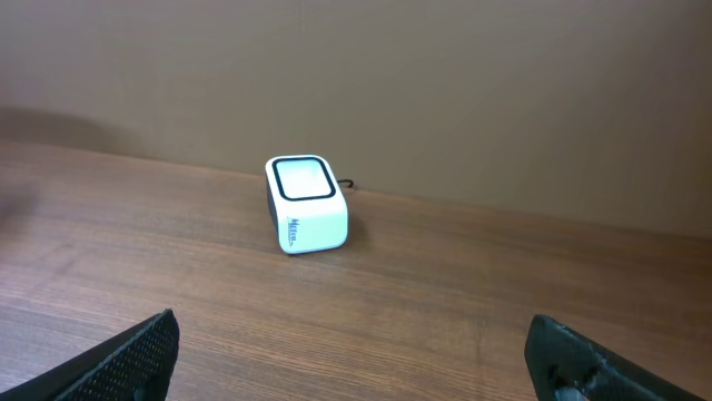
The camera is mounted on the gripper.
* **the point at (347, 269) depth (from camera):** 43.4 cm.
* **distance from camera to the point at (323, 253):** 46.0 cm.
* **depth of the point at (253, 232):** 49.1 cm.
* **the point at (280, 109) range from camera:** 61.7 cm.
